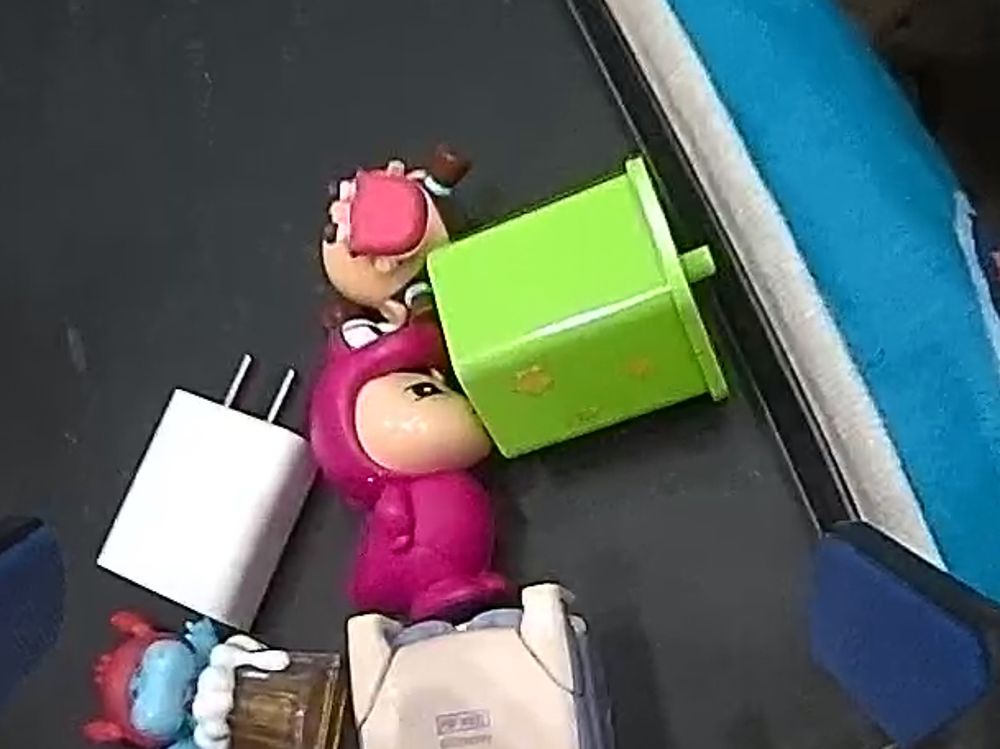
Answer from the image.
Q1. If a visual-servo error is the green cube at column 567, row 312's pixel position minus the pink toy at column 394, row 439's, does the x part of that error point left or right?
A1. right

Q2. A scan reads the image's pixels row by row starting from the bottom. Which does it reach first, the pink toy or the green cube at column 567, row 312?
A2. the pink toy

Q3. Passing an item from the spot of the green cube at column 567, row 312 to the spot of the pink toy, which image direction does it move: left or right?
A3. left

